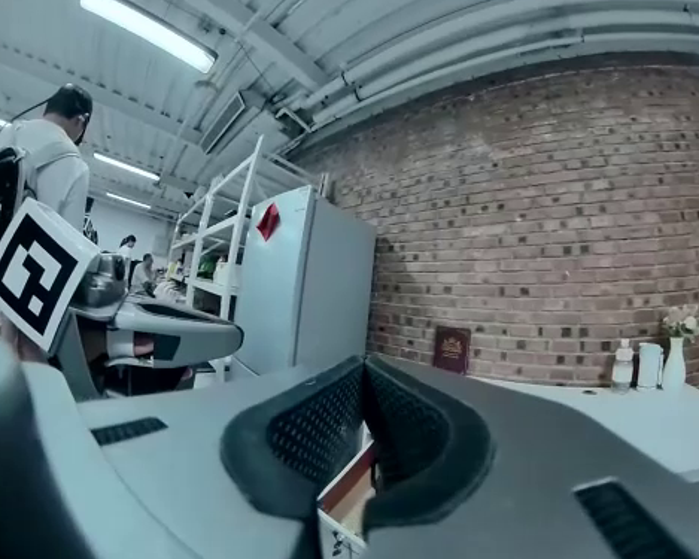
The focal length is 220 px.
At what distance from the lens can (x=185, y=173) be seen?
350.7 cm

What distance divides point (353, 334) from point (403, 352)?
0.936 ft

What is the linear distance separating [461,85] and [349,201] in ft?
3.80

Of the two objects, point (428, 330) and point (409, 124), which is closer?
point (428, 330)

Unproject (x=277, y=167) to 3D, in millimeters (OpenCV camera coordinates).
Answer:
(-503, -751, 1396)

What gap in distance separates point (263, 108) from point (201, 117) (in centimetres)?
110.3

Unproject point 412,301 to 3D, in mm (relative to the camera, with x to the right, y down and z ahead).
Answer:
(337, 126, 1194)

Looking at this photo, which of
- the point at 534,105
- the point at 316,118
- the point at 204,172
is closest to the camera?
the point at 534,105

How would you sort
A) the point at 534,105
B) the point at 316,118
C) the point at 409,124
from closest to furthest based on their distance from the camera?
the point at 534,105
the point at 409,124
the point at 316,118

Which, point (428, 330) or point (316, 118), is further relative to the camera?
point (316, 118)

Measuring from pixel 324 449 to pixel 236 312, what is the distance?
124.7cm

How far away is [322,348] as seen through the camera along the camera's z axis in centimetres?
102.1

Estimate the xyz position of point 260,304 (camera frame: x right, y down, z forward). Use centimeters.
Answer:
(-41.3, 12.2, 102.4)

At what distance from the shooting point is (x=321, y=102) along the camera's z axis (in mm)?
1580

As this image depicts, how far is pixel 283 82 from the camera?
160.4 cm

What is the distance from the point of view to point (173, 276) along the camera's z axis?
8.652ft

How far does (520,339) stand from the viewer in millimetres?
825

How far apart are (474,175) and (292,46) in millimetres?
1703

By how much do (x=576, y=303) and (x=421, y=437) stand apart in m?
1.09

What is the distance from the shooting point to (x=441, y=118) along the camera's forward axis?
1147mm

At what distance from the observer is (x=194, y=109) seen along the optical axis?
1934mm

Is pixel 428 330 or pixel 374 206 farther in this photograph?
pixel 374 206

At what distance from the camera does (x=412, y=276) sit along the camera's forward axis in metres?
1.21
